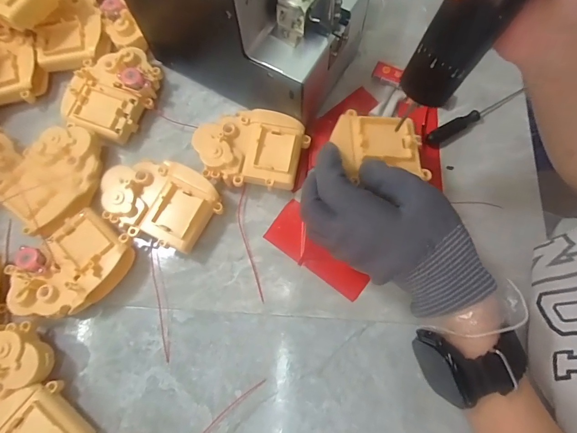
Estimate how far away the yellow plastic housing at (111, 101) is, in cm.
36.4
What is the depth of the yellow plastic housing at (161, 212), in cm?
32.7
